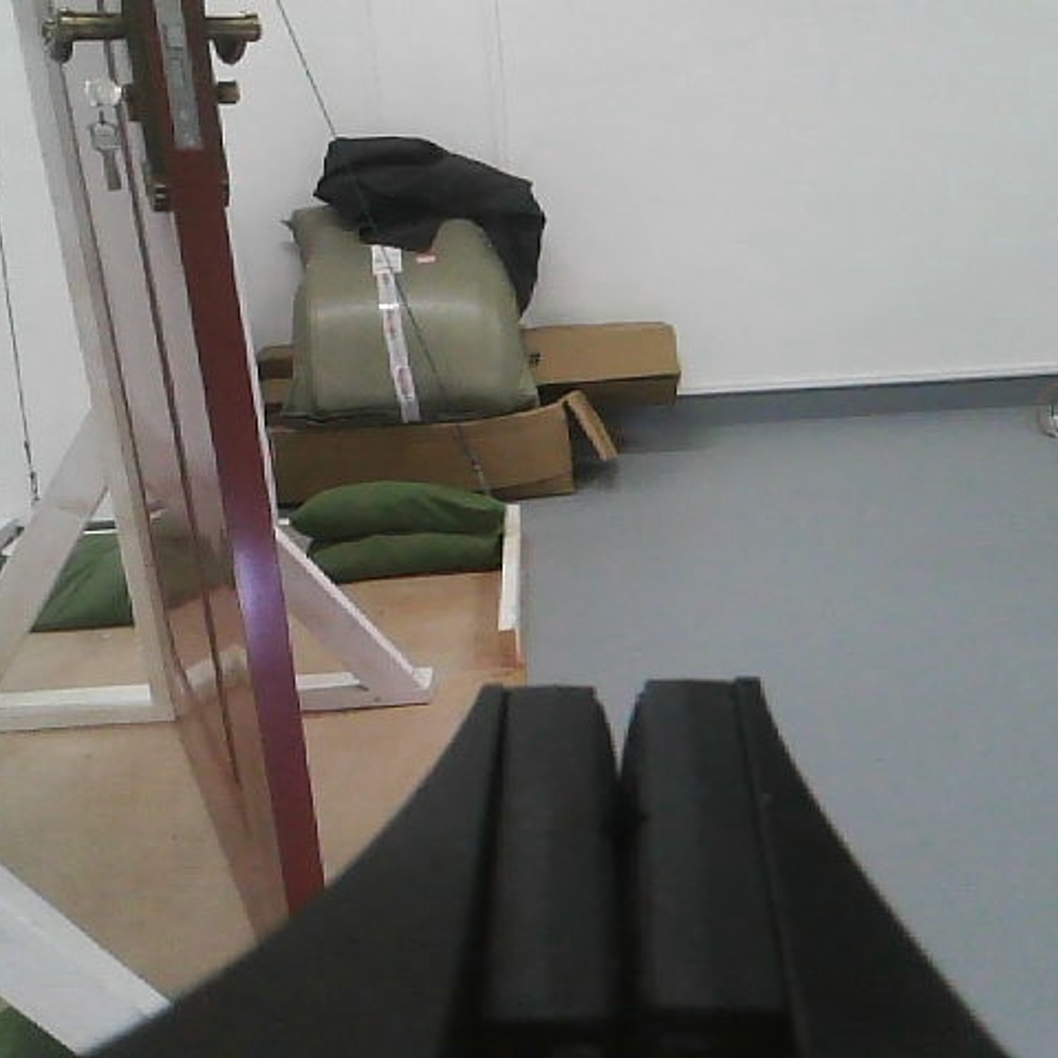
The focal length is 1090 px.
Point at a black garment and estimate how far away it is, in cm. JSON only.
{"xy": [430, 188], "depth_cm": 289.9}
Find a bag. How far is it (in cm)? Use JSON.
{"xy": [430, 333], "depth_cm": 276.7}
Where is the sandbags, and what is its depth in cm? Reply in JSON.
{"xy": [397, 512], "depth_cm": 240.8}
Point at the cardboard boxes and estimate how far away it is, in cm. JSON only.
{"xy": [422, 448], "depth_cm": 283.0}
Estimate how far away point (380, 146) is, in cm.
289.1
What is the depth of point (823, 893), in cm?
9.0
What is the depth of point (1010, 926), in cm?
139.1
